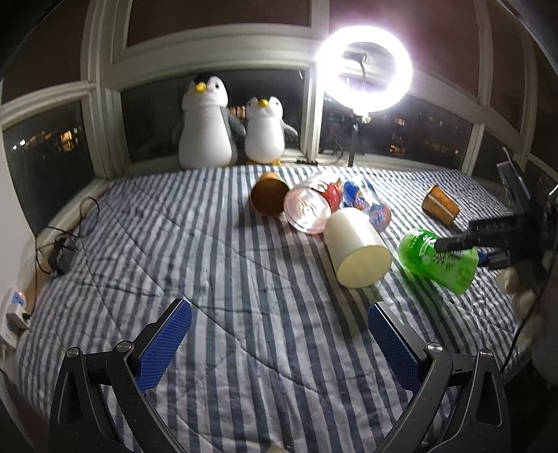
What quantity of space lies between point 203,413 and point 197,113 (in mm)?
616

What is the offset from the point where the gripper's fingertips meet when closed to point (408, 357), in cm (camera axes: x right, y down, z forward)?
(5.1, 1.3, -6.6)

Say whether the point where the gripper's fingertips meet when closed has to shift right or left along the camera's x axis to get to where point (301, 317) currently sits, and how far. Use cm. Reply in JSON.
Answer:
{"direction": "right", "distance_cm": 2.5}

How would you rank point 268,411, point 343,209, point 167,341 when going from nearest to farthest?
point 167,341
point 268,411
point 343,209

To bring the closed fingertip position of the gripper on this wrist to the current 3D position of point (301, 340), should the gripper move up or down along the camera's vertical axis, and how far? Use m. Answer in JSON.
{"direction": "down", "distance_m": 0.075}

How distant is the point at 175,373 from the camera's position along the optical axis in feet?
0.550

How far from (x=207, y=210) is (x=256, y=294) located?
222 mm

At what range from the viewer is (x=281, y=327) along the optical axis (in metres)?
0.223

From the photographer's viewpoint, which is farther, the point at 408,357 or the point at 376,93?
the point at 376,93

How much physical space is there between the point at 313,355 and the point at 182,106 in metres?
0.646

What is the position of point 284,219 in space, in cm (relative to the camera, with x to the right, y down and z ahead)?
(0.9, -3.3, 38.6)

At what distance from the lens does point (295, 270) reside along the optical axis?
0.291 m

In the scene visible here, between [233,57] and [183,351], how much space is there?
688mm

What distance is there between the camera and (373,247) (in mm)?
229

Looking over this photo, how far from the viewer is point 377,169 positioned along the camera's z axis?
60.8cm

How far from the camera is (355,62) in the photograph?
0.456m

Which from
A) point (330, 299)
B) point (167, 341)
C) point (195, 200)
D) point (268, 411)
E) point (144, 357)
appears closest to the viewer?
point (144, 357)

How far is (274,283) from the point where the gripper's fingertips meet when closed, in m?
0.144

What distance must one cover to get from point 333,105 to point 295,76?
0.159m

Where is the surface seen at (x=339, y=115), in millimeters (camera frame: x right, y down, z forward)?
(201, -411, 619)

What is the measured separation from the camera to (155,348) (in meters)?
0.071

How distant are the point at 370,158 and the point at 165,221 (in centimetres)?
71.9

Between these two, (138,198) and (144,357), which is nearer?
(144,357)

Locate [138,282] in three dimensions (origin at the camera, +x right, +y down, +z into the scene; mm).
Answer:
(-201, 63, 253)

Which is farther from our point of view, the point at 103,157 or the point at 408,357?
the point at 103,157

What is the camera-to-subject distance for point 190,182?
0.494 m

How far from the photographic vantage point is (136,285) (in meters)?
0.248
